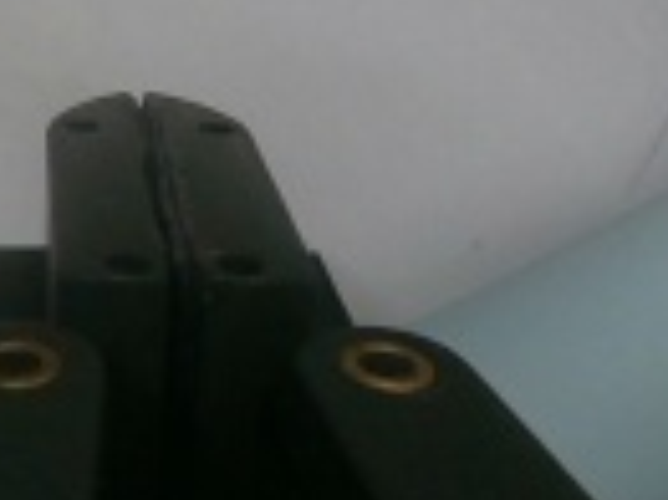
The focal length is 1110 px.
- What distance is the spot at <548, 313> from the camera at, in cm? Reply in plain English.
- The camera is separated from the spot at <548, 313> by 10.2 centimeters.
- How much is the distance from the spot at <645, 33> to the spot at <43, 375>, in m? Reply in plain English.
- The straight-line distance between the spot at <645, 33> and the spot at <43, 375> is 0.107 meters.
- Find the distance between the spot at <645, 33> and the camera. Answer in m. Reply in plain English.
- Measured from the camera, the spot at <645, 33> is 0.154 meters away.
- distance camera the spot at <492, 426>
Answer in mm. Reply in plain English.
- Measured from the camera, the spot at <492, 426> is 72 millimeters away.
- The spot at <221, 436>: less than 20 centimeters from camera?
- yes
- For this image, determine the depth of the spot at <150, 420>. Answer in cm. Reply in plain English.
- The estimated depth of the spot at <150, 420> from the camera is 8.0 centimeters.
